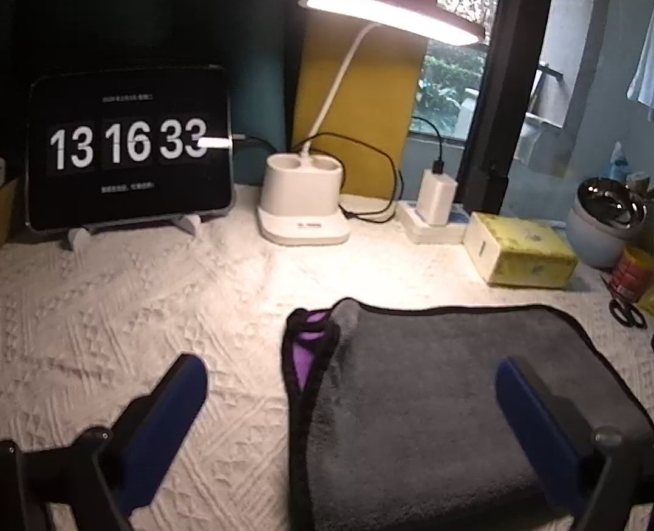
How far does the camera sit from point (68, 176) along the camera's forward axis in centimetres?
32.7

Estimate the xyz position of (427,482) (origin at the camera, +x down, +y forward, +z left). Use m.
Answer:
(0.122, 0.176, -0.054)

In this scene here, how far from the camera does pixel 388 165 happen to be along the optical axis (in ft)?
1.522

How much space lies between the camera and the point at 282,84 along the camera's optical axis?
16.03 inches

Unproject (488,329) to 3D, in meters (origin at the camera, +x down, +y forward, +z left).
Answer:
(0.059, 0.311, -0.146)

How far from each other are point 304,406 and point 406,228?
1.031ft

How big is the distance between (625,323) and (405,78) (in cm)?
40.2

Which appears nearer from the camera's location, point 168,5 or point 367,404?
point 367,404

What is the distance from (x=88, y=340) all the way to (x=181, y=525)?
162mm

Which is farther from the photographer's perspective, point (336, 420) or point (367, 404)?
point (367, 404)

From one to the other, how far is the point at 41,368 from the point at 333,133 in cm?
38.0

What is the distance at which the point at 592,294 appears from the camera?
0.397 meters

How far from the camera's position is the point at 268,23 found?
1.156ft

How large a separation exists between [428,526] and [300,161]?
0.387 metres

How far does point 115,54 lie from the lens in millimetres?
349

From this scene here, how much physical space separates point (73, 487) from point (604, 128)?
2785 millimetres

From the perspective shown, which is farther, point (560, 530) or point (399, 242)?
point (399, 242)

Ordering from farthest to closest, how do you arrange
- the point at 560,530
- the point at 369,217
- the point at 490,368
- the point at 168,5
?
the point at 369,217
the point at 168,5
the point at 490,368
the point at 560,530

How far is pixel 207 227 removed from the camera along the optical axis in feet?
1.342

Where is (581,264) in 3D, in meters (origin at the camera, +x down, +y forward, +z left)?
(0.001, 0.464, -0.380)

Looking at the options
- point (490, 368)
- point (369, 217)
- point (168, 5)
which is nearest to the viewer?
point (490, 368)

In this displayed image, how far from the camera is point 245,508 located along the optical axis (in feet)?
0.559

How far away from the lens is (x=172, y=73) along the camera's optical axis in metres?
0.369
